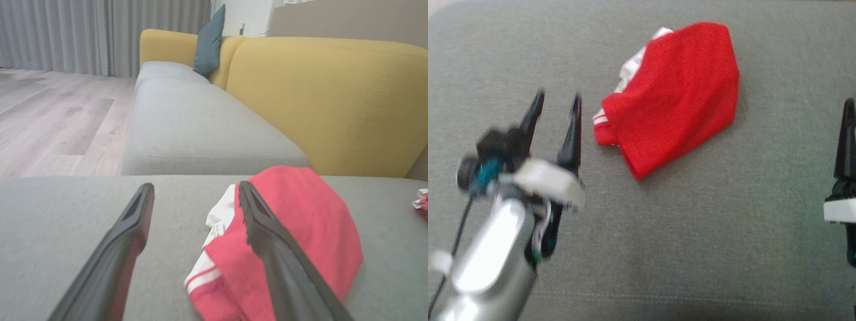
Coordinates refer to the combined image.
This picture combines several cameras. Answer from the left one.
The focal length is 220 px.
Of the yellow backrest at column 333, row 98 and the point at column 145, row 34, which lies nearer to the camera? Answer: The yellow backrest at column 333, row 98, by the look of it.
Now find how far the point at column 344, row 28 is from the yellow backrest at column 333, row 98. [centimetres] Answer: approx 61.0 cm
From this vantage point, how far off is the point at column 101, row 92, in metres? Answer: 2.293 m.
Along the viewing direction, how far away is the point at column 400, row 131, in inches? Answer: Maybe 24.9 in.
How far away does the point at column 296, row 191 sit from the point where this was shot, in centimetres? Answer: About 27.0 cm.
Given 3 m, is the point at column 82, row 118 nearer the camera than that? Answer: yep
